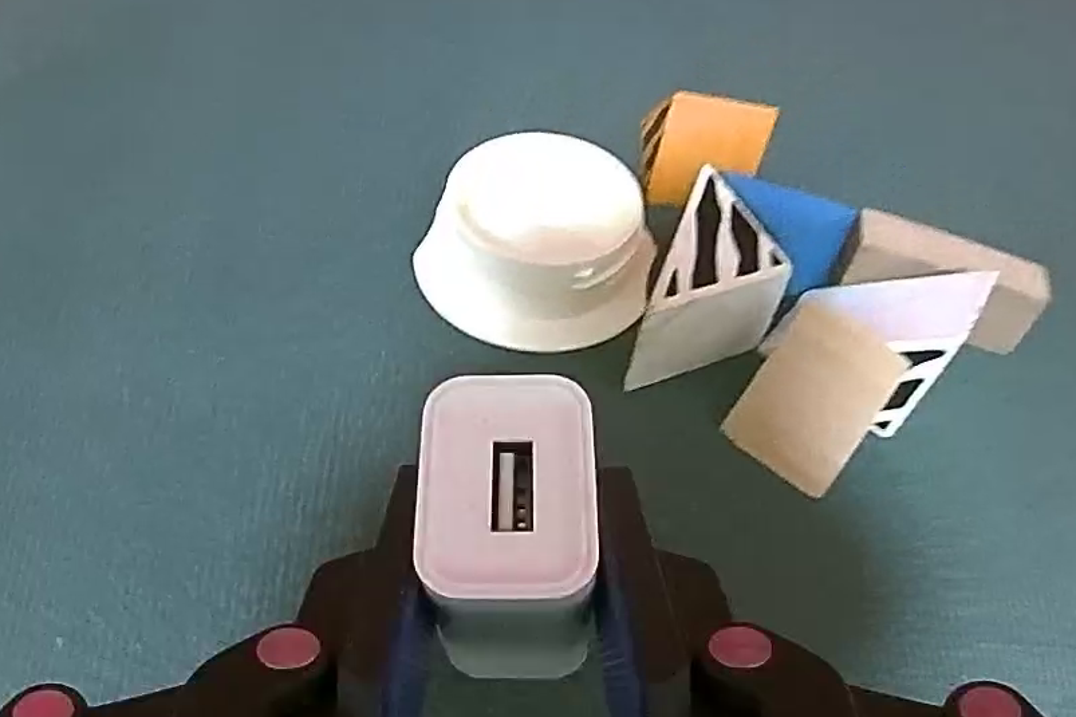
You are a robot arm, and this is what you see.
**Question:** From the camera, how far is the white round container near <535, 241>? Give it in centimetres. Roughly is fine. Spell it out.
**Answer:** twenty centimetres

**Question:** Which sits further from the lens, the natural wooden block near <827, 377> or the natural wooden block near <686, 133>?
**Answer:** the natural wooden block near <686, 133>

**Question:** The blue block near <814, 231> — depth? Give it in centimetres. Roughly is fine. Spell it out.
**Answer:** twenty centimetres

